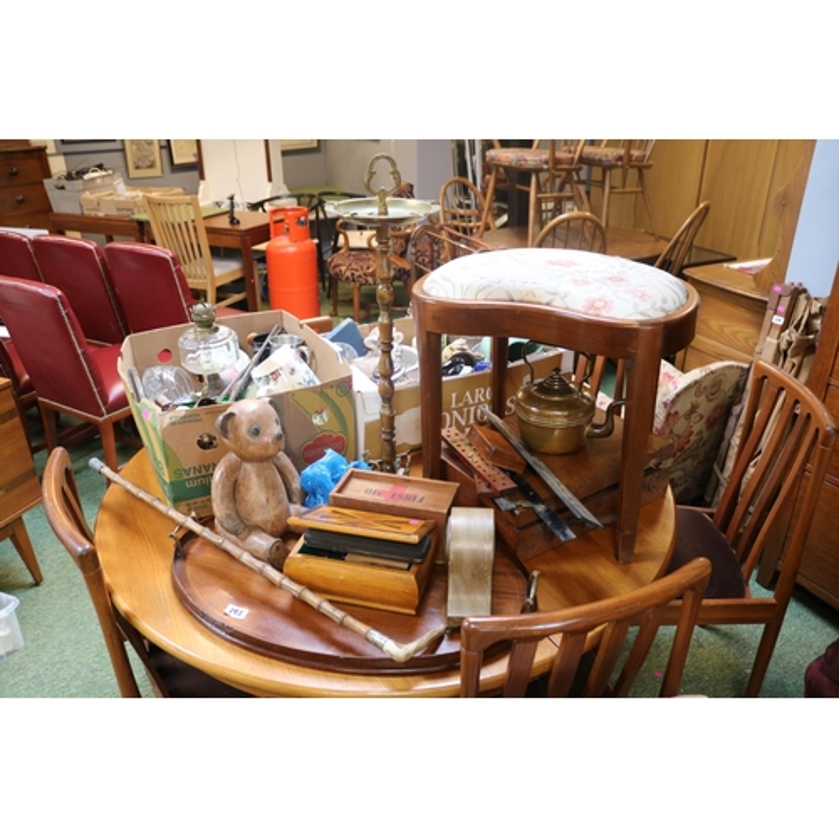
The floral upholstered seat cushion located at [562, 282] from the bamboo walking cane located at [279, 576], distance? In meters, please.
=> roughly 0.73 metres
Let me know the depth of the floral upholstered seat cushion located at [562, 282]. In meters, please.
=> roughly 1.79 metres
From where this photo was taken, how far away is point [281, 613]? In meters, please.
=> roughly 1.77 metres
Guess how far the teddy bear located at [255, 480] is from the lens. In meters, please.
=> roughly 1.86 metres
What's the camera depth reading for point [732, 593]? In meters, please.
=> roughly 2.28 metres
The bamboo walking cane located at [279, 576] is how far from the camera? In meters, please.
=> roughly 1.75 metres
what depth is the cardboard box located at [197, 430] at
In meters, please.
=> roughly 1.95 metres
Which one is farther, camera-wise: the wooden tray located at [314, 631] or point [470, 411]?
=> point [470, 411]
